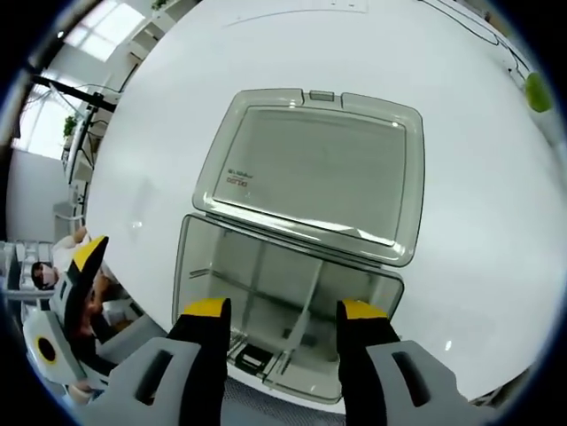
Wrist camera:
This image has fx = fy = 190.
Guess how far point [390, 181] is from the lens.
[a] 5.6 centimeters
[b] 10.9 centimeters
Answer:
[b]
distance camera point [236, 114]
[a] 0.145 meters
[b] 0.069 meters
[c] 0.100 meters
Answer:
[a]
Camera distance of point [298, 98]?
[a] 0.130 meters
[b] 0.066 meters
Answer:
[a]
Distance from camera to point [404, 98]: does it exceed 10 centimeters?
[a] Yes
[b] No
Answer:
[a]
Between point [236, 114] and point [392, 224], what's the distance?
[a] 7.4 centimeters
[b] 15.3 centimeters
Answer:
[b]
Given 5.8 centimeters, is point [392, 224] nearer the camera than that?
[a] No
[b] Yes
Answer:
[a]
